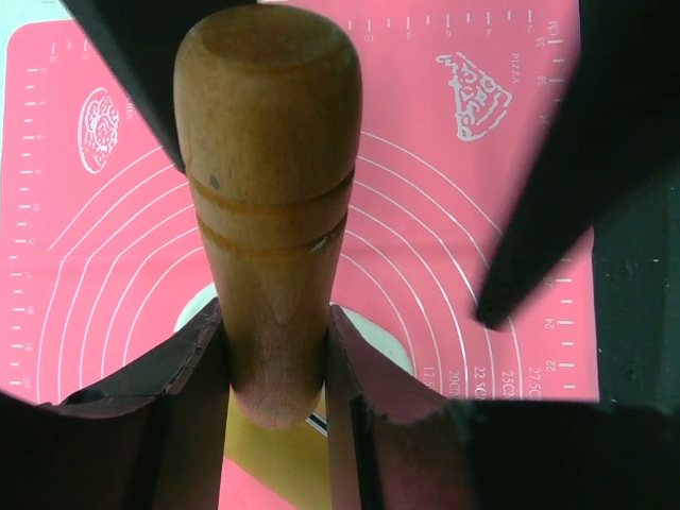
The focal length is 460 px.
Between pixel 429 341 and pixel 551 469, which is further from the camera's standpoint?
pixel 429 341

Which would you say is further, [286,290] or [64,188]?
[64,188]

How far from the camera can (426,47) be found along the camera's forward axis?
9.25 inches

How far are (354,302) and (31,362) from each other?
17.2 cm

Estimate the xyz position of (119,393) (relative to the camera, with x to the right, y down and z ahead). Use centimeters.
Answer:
(-3.6, 2.3, 7.2)

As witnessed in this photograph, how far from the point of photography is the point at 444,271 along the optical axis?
0.22 meters

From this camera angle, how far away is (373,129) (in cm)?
23.2

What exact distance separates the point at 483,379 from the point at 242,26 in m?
0.20

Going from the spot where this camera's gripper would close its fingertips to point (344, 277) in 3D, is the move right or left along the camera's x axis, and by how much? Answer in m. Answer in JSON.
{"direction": "right", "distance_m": 0.022}

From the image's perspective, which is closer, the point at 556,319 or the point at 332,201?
the point at 332,201

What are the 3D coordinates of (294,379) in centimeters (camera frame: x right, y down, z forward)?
(-1.2, 3.2, 11.5)

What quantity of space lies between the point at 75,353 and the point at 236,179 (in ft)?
0.69

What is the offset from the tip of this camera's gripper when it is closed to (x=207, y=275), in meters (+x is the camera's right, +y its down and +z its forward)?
(-0.047, -0.008, 0.079)

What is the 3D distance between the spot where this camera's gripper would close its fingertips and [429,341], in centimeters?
9.9

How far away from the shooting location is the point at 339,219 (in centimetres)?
8.0

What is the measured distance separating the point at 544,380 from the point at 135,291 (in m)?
0.20

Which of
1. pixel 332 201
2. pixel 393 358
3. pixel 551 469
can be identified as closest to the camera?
pixel 551 469

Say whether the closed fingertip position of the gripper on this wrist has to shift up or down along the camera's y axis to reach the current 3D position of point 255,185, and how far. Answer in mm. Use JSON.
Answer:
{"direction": "up", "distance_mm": 29}

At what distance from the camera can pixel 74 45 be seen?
0.24 m

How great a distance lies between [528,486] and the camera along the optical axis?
0.100 ft

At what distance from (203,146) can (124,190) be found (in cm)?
19.3

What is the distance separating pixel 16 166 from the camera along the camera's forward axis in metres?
0.23

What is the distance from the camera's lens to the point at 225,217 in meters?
0.07

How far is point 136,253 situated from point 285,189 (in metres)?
0.19

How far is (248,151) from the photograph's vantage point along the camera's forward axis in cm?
6.3

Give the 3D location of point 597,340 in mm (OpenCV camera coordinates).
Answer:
(117, 39, 221)

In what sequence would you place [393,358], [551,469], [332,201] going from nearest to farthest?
1. [551,469]
2. [332,201]
3. [393,358]
